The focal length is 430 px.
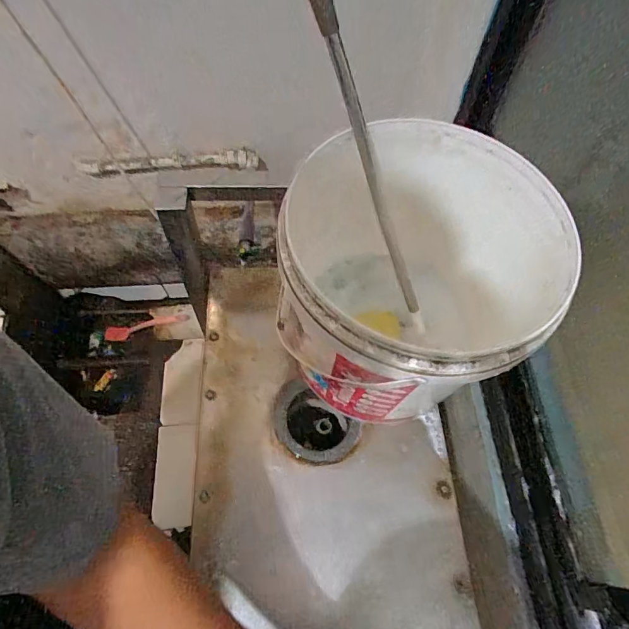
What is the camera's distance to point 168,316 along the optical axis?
5.045ft

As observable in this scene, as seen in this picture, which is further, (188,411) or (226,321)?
(188,411)

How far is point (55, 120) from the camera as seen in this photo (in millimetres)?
881

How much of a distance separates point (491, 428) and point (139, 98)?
0.854 m

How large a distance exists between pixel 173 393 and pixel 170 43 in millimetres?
1025

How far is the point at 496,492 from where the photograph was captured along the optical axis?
1.986ft

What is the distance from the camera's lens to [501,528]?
1.944 ft

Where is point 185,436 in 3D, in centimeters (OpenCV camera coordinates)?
(-40.3, 38.1, 134.7)

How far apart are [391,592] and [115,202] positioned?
1.007 m

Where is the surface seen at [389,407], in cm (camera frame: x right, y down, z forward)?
(9.7, 11.9, 55.1)

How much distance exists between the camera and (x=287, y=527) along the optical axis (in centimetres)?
58.5

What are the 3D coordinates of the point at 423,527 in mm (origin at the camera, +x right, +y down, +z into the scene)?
(151, 295, 598)

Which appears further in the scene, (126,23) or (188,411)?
(188,411)

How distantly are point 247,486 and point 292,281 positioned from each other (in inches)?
13.31

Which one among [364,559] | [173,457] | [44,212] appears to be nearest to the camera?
[364,559]

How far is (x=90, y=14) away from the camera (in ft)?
2.121

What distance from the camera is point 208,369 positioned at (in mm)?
688

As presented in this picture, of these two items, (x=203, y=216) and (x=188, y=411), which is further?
(x=188, y=411)

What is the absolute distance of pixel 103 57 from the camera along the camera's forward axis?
0.750m

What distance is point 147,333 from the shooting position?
5.149 ft

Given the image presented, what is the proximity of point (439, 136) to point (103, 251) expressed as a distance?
3.456 ft

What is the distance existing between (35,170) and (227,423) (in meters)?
0.816

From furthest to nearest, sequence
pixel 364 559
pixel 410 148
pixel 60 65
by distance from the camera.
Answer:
pixel 60 65 → pixel 364 559 → pixel 410 148
